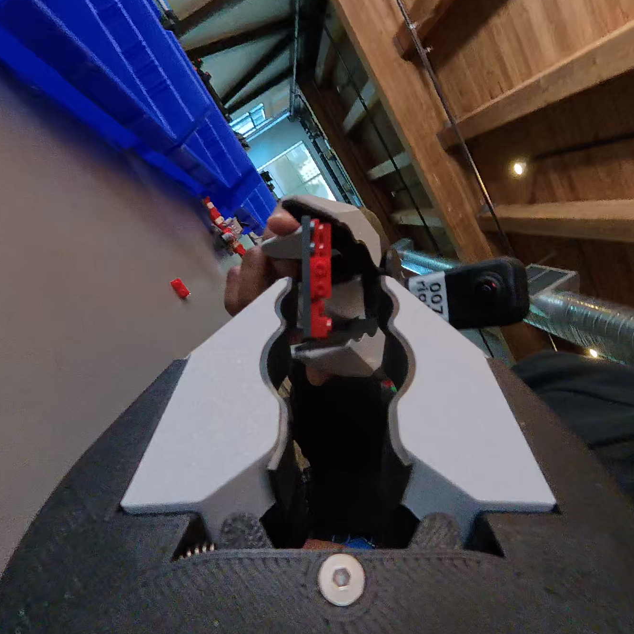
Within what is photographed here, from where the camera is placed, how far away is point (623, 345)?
2631mm

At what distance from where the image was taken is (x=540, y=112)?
11.304 ft

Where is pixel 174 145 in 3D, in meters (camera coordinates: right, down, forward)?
(-0.152, -0.186, 0.430)

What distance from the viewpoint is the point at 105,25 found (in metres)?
0.42

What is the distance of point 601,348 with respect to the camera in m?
2.88

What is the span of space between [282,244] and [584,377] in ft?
1.08

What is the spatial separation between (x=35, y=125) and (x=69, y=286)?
0.490ft

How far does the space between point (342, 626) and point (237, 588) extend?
14 millimetres

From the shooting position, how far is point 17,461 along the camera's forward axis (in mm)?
125

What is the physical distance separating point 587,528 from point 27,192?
272 millimetres

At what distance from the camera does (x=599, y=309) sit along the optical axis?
2.83m

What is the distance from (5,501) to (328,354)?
0.11 m

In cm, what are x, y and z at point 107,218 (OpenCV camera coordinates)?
(-14.9, -7.1, 28.8)

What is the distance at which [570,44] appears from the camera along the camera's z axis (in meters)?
2.79

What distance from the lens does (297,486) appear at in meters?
0.28

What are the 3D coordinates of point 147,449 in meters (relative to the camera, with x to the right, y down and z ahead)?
(-0.031, 0.025, 0.074)

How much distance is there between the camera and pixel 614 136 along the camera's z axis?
2862 mm

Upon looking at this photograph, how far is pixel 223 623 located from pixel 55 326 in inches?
6.60
